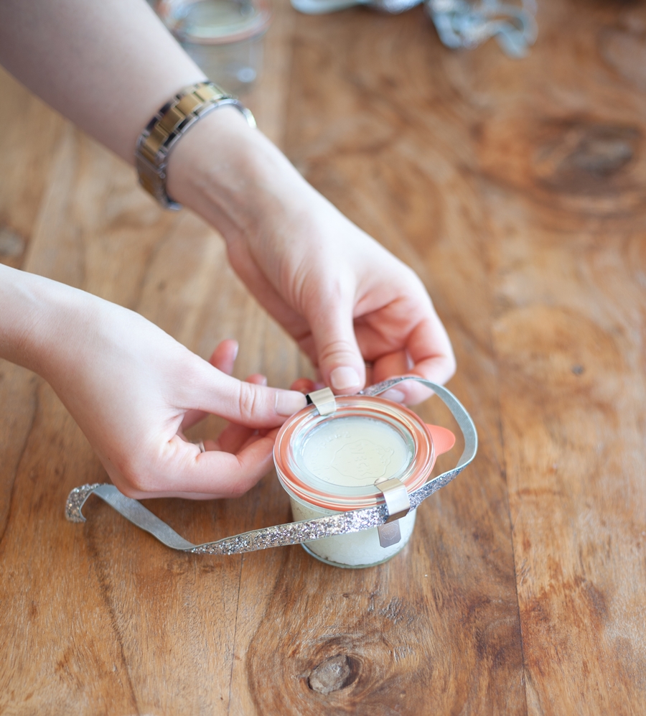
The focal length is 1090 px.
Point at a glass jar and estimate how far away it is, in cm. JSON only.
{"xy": [354, 469], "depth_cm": 43.4}
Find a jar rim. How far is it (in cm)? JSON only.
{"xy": [338, 490], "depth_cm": 42.0}
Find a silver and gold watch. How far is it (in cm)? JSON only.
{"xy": [174, 131], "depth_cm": 51.6}
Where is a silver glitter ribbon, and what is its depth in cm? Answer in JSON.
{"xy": [292, 528], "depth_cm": 41.8}
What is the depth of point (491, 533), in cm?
46.1
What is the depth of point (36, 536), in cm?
45.7
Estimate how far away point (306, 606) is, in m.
0.433
